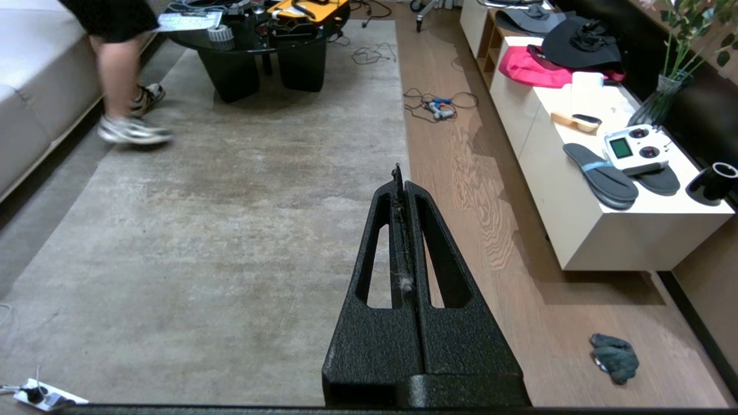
- How much more depth does the surface at (x=150, y=202) have than the cloth at (x=616, y=357)? In m, please. Digits only.
= 0.45
- At what distance from the camera does the surface at (x=445, y=173) appear? In m, please. Digits only.
= 1.72
- Distance of the surface at (x=541, y=397) from the lens? In m, please. Digits only.
= 1.07
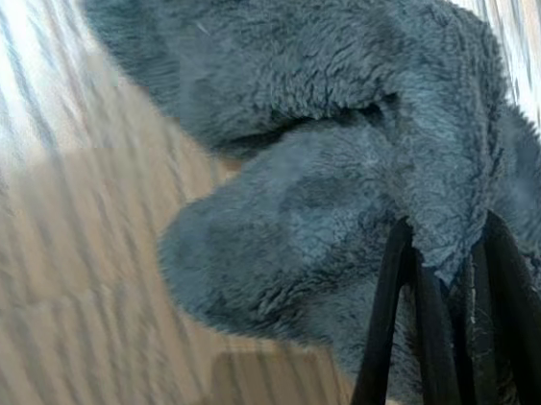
- How much more depth does the surface at (x=56, y=175) have than the cloth at (x=327, y=151)? In m, please. Digits only.
= 0.05
- At what distance from the camera does the surface at (x=109, y=111) appear? In m, please. Digits only.
= 0.20
- Distance of the surface at (x=358, y=238) from the lens? In m, please. Digits only.
= 0.15
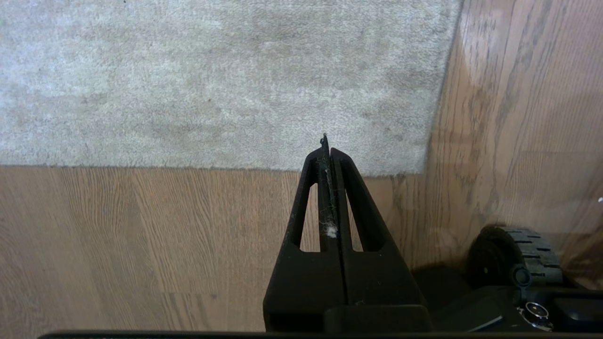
- How much more depth does the surface at (x=77, y=280) have than the surface at (x=504, y=131)? In m, please. Digits only.
= 0.17
- At what distance from the camera does the wheel at (x=518, y=256) appear? In m, please. Digits only.
= 0.44
- Distance of the surface at (x=471, y=54) from the lens? In m, please. Digits only.
= 0.42
